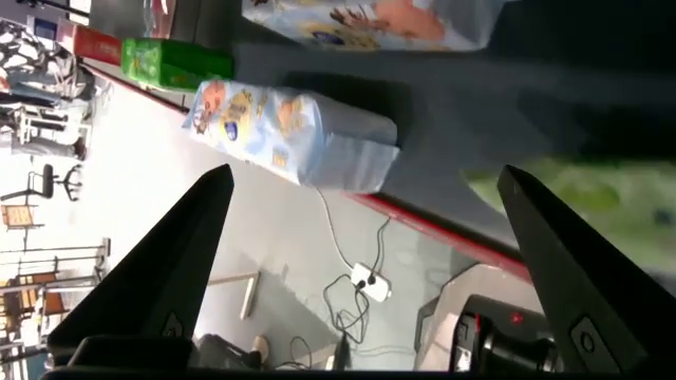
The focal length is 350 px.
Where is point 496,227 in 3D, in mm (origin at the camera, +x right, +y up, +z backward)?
(122, -28, -262)

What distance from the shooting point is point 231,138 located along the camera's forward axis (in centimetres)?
33.1

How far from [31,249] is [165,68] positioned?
14.334 feet

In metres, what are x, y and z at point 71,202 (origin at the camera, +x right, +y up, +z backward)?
(-2.870, -0.133, -3.813)

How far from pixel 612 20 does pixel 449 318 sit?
96.4 centimetres

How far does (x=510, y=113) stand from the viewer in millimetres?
266

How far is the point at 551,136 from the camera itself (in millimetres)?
247

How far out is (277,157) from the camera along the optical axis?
0.939 ft

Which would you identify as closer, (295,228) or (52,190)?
(295,228)

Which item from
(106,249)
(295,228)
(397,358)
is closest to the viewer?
(397,358)

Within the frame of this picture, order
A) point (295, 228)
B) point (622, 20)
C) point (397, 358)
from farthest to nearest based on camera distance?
point (295, 228), point (397, 358), point (622, 20)

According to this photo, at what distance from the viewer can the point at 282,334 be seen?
1732 mm

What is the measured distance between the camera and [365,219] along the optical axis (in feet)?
4.879

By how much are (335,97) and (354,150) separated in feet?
0.412

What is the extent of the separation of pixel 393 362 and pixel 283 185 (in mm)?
977

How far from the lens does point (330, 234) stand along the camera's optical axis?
1.597 meters

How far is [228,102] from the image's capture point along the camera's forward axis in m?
0.341

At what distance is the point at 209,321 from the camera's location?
220.3cm

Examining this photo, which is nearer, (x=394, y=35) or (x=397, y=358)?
(x=394, y=35)

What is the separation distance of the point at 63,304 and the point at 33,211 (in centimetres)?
102.9

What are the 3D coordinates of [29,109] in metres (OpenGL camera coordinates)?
(-2.931, 0.776, -3.366)

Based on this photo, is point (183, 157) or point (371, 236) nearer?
point (371, 236)

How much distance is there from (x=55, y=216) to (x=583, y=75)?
473.9 cm
